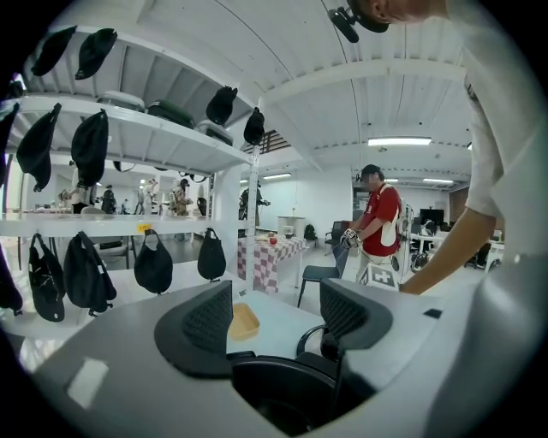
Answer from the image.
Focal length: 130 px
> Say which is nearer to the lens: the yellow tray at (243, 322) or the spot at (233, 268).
yellow tray at (243, 322)
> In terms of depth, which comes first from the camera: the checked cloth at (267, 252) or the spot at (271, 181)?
checked cloth at (267, 252)
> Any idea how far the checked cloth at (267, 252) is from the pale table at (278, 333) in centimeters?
80
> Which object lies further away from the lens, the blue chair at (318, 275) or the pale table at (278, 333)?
blue chair
